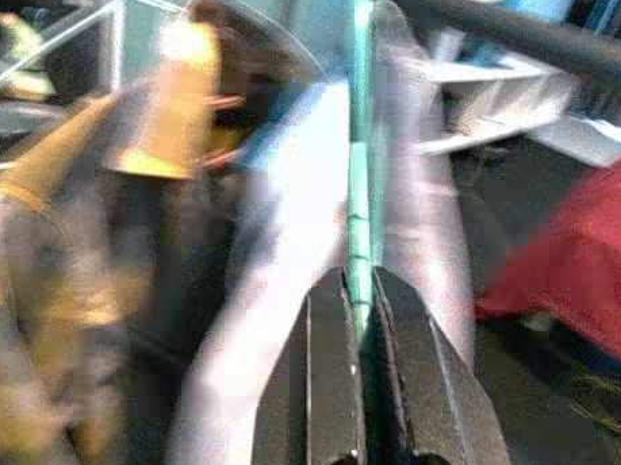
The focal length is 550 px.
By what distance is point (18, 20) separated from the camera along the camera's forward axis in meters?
0.938

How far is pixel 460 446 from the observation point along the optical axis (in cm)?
6.6

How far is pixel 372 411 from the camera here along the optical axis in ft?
0.264

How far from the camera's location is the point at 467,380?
77 mm

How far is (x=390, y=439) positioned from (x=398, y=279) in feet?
0.103

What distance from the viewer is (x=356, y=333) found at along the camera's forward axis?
3.42 inches

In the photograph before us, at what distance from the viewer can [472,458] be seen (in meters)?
0.065

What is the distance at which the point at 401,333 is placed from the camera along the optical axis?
0.081 m

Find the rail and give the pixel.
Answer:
(529, 29)

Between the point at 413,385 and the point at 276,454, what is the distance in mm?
19

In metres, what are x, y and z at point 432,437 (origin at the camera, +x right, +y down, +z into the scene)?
(0.015, 0.024, 0.067)

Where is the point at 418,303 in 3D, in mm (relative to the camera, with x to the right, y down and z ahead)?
(17, 11, 89)

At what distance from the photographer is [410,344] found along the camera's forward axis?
7.9 cm
